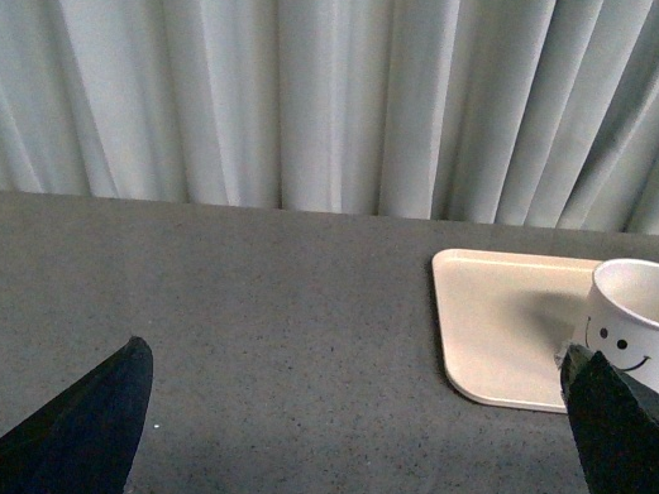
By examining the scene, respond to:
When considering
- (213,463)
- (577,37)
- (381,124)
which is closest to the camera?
(213,463)

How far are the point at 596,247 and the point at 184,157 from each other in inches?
21.08

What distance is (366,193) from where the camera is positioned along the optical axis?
27.48 inches

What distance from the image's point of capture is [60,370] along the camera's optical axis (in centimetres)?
41.2

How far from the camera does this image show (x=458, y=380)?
16.03 inches

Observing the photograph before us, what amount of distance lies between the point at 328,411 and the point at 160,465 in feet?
0.42

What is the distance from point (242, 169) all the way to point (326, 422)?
402 mm

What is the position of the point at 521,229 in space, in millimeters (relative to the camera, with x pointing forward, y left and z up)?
(669, -250, 23)

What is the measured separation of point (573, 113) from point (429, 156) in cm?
16.5

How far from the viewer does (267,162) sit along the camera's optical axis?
2.230ft

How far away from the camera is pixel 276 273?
554 millimetres

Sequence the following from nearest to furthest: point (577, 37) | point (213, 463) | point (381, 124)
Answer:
1. point (213, 463)
2. point (577, 37)
3. point (381, 124)

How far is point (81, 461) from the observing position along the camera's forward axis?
0.240 feet

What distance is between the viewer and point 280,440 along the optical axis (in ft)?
1.20

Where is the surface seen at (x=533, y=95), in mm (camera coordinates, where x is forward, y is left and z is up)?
(575, -228, 170)

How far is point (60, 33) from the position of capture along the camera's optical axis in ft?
1.81

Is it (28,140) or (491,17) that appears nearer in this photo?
(491,17)

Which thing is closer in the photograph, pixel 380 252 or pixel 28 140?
pixel 380 252

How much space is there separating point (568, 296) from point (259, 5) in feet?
1.52

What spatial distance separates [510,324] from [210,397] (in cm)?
28.7

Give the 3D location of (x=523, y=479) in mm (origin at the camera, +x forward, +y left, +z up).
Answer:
(349, -133, -160)

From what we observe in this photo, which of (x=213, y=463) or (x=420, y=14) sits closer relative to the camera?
(x=213, y=463)

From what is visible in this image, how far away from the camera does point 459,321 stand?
1.607 feet
